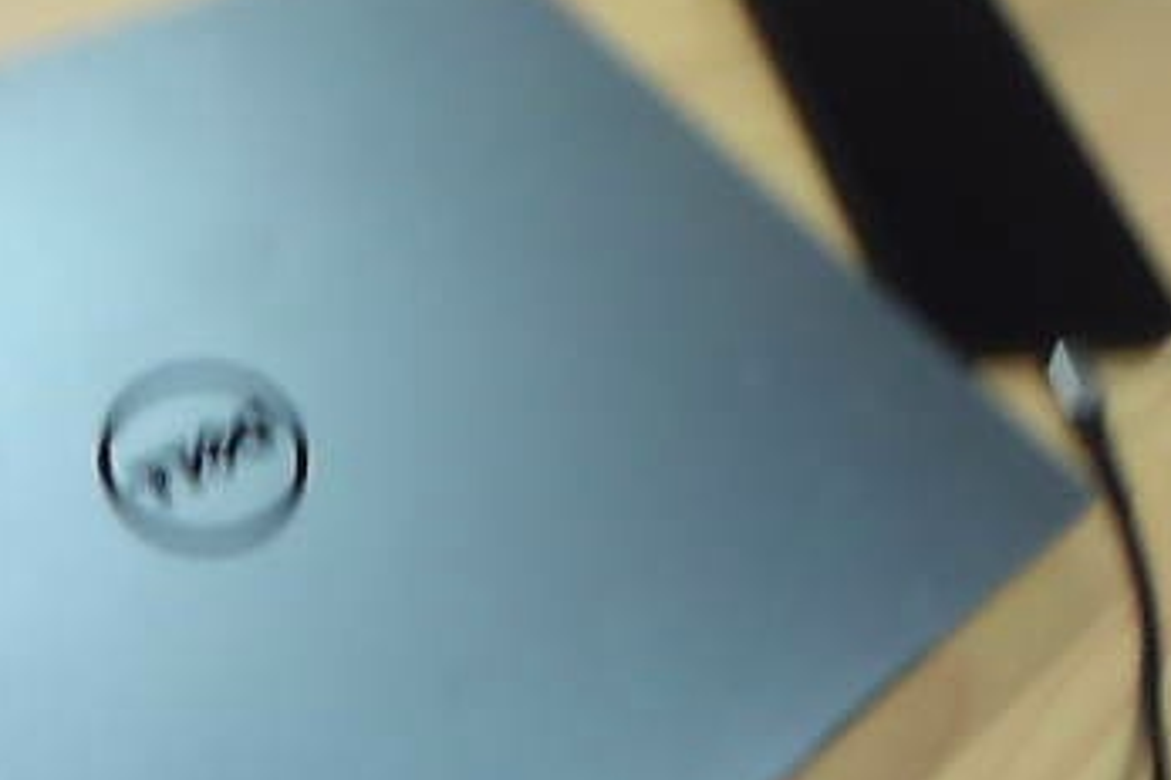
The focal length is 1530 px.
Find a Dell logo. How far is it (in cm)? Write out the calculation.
Position in the image: (204, 457)
Edge pixels: (99, 457), (305, 457)
Apparent size = 305 - 99 = 206 px
True size: about 3.9 cm
Depth = focal length * true size / apparent size = 1530 * 3.9 / 206 = 29.0 cm
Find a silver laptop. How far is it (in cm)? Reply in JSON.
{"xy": [261, 413], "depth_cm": 30.6}
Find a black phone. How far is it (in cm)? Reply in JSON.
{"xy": [983, 211], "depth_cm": 40.8}
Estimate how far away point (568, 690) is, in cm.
28.2
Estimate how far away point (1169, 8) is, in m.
0.510
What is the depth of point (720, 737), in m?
0.284
